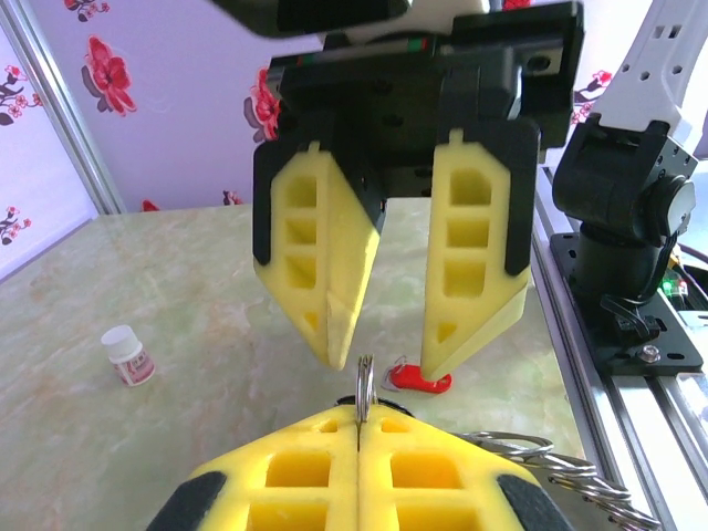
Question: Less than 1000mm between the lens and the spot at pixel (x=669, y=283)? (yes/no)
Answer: yes

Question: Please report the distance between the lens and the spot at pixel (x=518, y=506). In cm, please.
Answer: 5.6cm

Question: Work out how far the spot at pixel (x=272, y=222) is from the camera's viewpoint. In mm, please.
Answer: 131mm

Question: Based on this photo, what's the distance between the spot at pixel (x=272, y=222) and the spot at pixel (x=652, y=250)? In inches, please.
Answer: 12.7in

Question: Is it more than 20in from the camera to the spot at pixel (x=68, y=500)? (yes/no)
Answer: no

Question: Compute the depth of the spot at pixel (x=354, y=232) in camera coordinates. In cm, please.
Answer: 14.5cm

